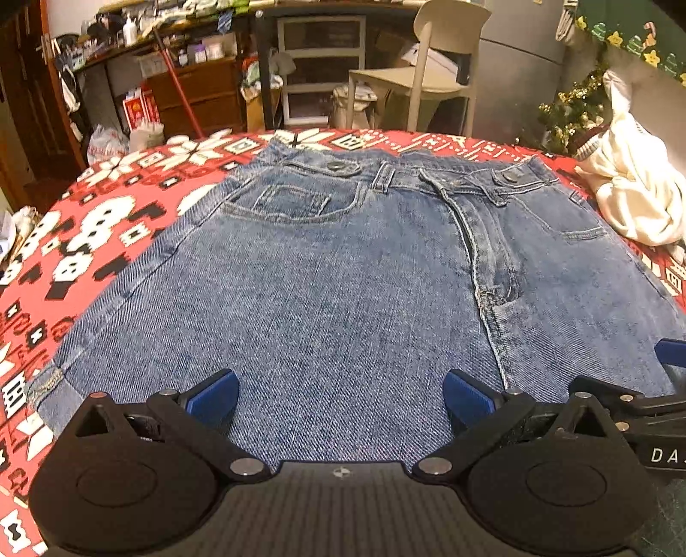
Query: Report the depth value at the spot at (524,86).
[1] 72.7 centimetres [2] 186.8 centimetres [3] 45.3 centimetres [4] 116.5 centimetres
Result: [4]
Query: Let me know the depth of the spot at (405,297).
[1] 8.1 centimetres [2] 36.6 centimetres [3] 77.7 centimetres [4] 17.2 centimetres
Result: [4]
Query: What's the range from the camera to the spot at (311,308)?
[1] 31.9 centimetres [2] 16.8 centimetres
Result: [2]
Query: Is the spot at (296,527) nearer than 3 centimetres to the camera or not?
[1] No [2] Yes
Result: [1]
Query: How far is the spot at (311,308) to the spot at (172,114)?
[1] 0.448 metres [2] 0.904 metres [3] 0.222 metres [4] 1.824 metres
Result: [4]
